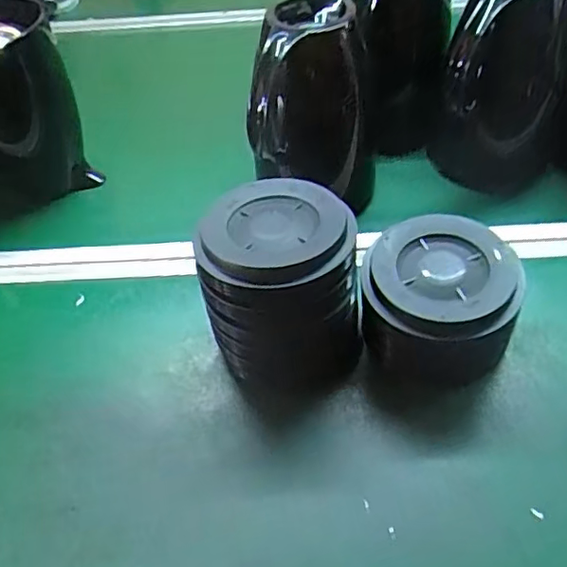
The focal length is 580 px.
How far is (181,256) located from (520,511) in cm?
37.7

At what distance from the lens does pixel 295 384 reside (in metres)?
0.480

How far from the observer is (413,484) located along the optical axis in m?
0.427

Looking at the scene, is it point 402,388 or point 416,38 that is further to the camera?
point 416,38

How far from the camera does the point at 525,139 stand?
644 mm

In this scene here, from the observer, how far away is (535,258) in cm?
56.0

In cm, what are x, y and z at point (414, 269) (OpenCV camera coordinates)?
(10.3, -1.1, 45.8)

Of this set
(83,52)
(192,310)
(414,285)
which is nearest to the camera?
(414,285)

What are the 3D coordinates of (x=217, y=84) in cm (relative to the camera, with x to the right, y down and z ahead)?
(-11.3, -34.1, 100.4)

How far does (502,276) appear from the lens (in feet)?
1.465

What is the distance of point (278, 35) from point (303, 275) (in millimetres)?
211

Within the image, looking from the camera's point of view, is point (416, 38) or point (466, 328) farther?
point (416, 38)

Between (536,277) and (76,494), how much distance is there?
0.433 metres

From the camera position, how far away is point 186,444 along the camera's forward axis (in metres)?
0.452

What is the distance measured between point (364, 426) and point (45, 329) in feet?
0.998

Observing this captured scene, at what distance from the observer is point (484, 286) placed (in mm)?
439

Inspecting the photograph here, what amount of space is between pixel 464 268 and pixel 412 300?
0.053m

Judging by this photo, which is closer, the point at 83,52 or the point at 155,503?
the point at 155,503

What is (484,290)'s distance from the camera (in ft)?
1.431

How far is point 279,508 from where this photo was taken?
41.5cm

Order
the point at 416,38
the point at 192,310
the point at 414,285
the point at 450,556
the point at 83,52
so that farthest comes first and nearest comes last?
the point at 83,52 > the point at 416,38 > the point at 192,310 > the point at 414,285 > the point at 450,556

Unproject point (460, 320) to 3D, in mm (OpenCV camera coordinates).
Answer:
(127, 27, 419)

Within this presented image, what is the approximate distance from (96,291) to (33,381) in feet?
0.354
